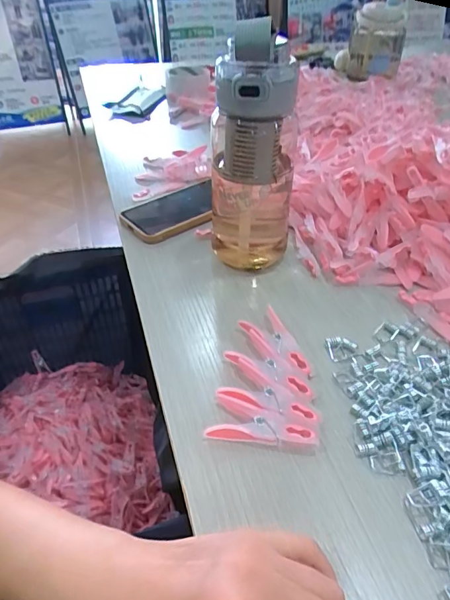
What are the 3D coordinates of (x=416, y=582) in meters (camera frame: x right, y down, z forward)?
(0.110, 0.162, 0.253)

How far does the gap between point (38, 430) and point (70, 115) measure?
216.5cm

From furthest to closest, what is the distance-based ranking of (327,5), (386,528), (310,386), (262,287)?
(327,5) → (262,287) → (310,386) → (386,528)

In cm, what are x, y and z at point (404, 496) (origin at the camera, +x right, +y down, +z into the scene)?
(11.7, 12.8, 28.8)

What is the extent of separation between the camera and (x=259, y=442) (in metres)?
0.316

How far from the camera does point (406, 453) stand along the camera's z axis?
12.03 inches

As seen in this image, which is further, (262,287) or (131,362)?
(131,362)

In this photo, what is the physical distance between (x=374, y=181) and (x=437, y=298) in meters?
0.162

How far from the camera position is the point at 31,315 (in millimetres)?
1103

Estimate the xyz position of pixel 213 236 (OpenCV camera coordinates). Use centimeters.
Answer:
(-1.4, -7.4, 51.7)

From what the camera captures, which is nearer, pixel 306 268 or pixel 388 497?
pixel 388 497

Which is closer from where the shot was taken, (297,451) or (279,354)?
(297,451)

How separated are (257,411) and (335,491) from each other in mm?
75

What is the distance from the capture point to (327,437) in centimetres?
31.8

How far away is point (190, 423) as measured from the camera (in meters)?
0.329

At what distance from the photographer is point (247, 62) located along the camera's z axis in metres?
0.325

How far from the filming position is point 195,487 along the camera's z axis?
0.296m

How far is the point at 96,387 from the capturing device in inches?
42.52

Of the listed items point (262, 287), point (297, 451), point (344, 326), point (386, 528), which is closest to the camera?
point (386, 528)

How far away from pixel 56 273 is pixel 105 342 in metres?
0.258

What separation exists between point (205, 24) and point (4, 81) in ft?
4.011

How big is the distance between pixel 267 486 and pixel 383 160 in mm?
378

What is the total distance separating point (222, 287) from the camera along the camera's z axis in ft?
1.499
